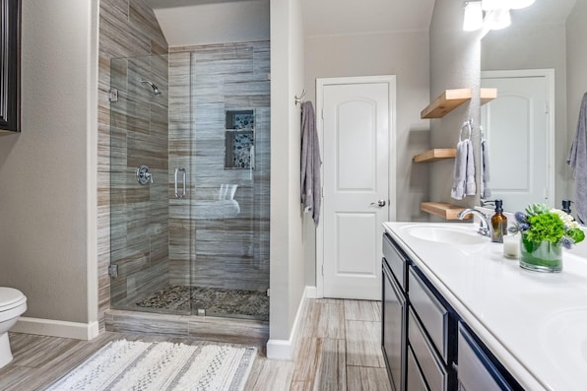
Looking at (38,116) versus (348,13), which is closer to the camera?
(38,116)

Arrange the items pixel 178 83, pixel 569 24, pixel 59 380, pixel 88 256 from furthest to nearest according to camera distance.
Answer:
1. pixel 178 83
2. pixel 88 256
3. pixel 59 380
4. pixel 569 24

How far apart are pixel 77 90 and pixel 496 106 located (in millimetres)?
2732

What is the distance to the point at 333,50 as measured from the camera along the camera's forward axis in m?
2.86

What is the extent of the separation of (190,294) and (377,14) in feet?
10.1

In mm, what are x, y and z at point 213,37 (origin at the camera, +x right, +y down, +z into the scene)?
(-803, -1587, 2888)

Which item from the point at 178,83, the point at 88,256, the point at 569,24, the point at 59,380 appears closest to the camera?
the point at 569,24

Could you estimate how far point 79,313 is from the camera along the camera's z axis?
212cm

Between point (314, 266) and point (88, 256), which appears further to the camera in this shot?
point (314, 266)

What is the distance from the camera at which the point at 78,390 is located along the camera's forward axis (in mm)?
1588

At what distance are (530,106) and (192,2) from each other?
2877 millimetres

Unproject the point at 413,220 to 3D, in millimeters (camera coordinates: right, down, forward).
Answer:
(1185, 240, 2817)

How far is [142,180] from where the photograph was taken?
8.48 ft

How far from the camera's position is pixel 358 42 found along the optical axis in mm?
2821

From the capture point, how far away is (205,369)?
1.75 m

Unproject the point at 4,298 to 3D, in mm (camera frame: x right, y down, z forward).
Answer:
(-1754, 626, 1804)

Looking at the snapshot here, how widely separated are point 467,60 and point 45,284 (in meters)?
3.42

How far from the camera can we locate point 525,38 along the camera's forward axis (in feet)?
4.23

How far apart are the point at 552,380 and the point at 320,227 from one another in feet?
8.31

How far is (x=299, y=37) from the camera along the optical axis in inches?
97.6

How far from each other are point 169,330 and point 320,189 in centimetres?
164

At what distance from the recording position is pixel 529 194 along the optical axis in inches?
51.3

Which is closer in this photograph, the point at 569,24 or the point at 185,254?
the point at 569,24
